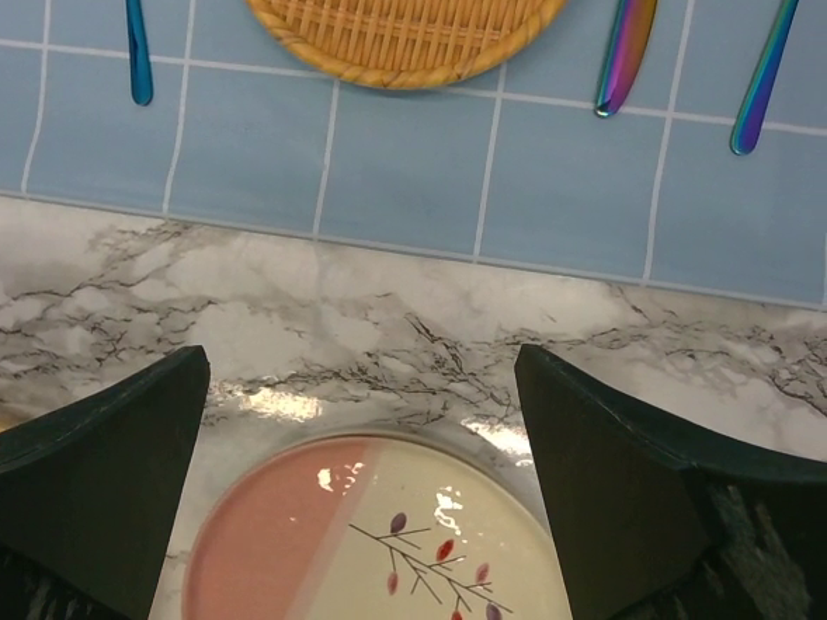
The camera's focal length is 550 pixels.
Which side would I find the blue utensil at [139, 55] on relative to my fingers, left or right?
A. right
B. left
B.
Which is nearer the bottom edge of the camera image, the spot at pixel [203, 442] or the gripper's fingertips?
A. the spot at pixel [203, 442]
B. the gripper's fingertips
A.
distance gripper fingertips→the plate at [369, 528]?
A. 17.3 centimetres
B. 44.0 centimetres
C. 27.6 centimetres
A.
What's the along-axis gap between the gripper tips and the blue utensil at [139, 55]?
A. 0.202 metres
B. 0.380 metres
A.
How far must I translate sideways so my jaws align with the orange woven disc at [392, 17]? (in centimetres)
1.3 centimetres to the right
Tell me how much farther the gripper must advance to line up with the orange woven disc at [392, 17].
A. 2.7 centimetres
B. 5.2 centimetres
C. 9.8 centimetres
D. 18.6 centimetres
D.
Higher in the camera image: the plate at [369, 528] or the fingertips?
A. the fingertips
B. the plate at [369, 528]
A.
